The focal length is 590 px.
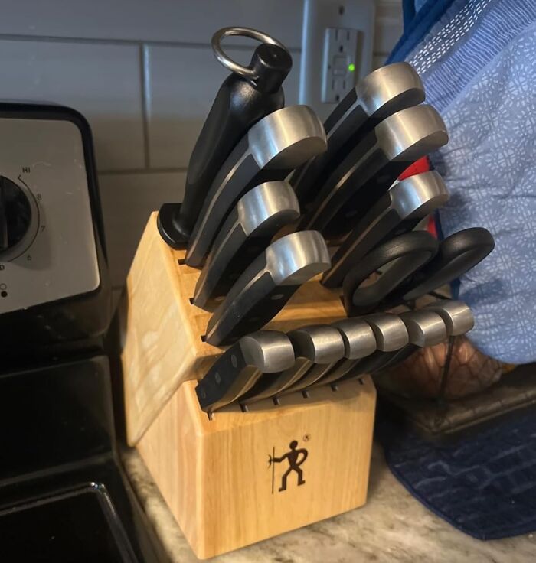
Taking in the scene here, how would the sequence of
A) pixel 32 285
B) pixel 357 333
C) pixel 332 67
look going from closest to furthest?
pixel 357 333
pixel 32 285
pixel 332 67

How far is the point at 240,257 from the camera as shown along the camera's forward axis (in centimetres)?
35

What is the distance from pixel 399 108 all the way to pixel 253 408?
228 millimetres

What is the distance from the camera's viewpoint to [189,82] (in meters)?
0.63

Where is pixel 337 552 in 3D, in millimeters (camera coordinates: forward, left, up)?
(449, -53, -208)

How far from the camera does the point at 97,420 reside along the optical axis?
1.65 feet

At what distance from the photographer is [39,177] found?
0.44 m

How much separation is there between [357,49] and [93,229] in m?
0.41

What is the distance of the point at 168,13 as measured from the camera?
1.94 ft

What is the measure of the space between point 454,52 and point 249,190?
28 cm

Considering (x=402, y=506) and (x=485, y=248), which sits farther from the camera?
(x=402, y=506)

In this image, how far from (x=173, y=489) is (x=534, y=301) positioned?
36 cm

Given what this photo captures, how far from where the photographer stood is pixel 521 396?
63 cm

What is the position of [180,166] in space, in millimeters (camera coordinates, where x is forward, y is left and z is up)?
(662, 99, 130)

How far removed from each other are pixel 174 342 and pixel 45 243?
0.42ft

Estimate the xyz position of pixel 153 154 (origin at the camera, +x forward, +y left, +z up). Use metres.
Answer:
(0.64, 0.12, 0.14)

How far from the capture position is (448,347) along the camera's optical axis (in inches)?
22.1

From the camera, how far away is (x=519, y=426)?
603mm

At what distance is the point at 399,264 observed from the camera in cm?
38

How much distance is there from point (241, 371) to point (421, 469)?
0.26m

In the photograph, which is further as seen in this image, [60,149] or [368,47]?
[368,47]

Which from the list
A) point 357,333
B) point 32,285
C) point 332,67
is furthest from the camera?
point 332,67

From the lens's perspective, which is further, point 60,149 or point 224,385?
point 60,149
